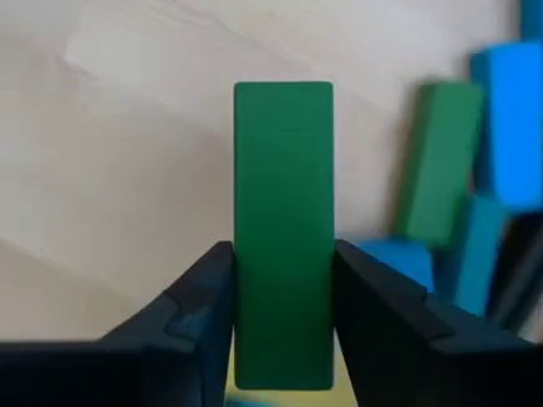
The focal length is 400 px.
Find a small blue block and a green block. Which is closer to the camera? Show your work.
Small blue block: at (506, 66), depth: about 17.6 cm
Green block: at (282, 110), depth: about 9.4 cm
Depths: 9.4 < 17.6
Closer: green block
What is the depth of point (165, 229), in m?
0.20
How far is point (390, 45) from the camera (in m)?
0.19
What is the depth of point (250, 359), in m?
0.09
